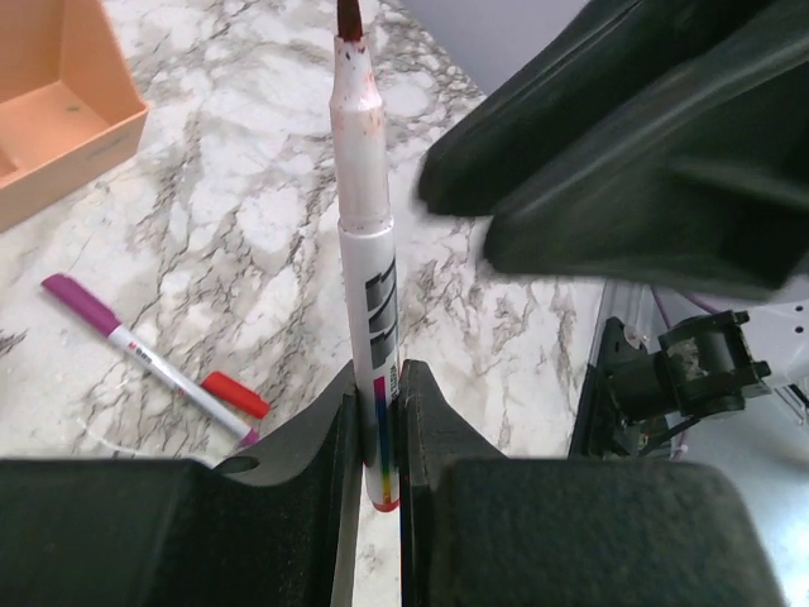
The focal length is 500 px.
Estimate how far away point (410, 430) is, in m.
0.092
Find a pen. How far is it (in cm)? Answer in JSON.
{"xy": [358, 108], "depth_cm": 7.0}
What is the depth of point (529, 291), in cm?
52.0
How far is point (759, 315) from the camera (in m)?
0.415
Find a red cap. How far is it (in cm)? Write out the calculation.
Pixel: (223, 386)
Opposite edges: (206, 377), (266, 413)
Apparent span = √((266 − 206)² + (413 − 377)²) = 70 px
Actual span ≈ 4.1 cm
Depth = focal length × actual span ÷ apparent span = 500 × 4.1 ÷ 70 = 29.3 cm
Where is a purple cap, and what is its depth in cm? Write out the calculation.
Pixel: (71, 294)
Opposite edges: (50, 276), (114, 328)
Apparent span = √((114 − 50)² + (328 − 276)²) = 82 px
Actual span ≈ 4.1 cm
Depth = focal length × actual span ÷ apparent span = 500 × 4.1 ÷ 82 = 25.0 cm
